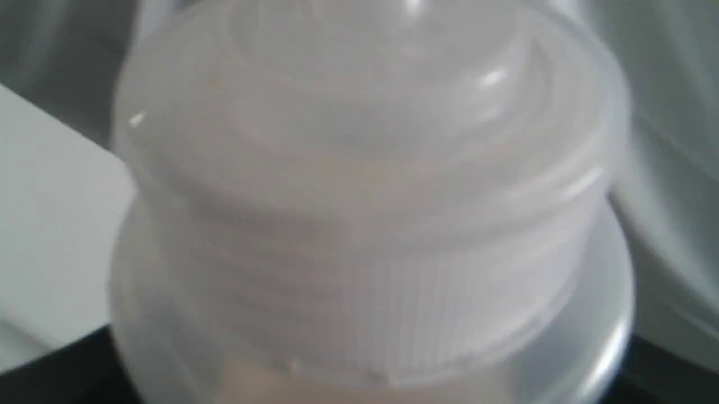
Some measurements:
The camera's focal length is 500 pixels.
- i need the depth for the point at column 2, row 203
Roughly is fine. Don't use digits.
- four hundred twelve millimetres
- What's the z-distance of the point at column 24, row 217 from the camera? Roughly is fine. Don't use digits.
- four hundred fourteen millimetres
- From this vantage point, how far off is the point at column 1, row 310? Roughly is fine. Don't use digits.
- three hundred fifty-eight millimetres
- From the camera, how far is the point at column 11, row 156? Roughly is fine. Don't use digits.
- four hundred forty-three millimetres
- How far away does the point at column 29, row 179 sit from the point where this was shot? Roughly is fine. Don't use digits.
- four hundred thirty-eight millimetres
